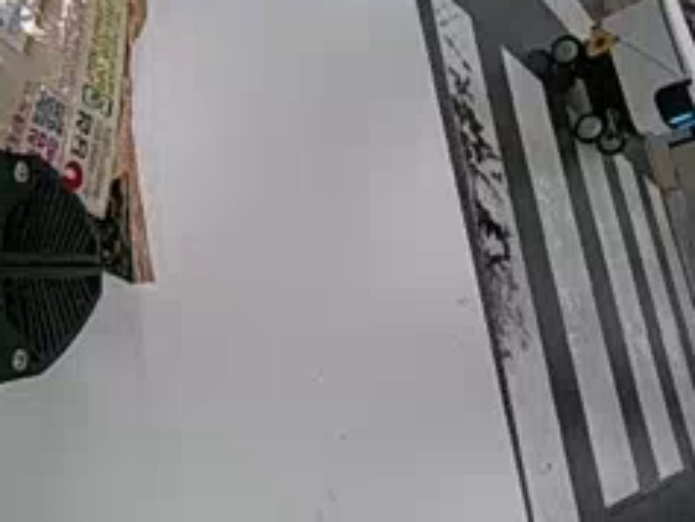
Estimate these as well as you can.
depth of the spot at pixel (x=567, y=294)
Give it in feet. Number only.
10.2
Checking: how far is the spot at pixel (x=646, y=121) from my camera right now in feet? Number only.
12.6
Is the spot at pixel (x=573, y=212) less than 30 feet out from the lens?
Yes
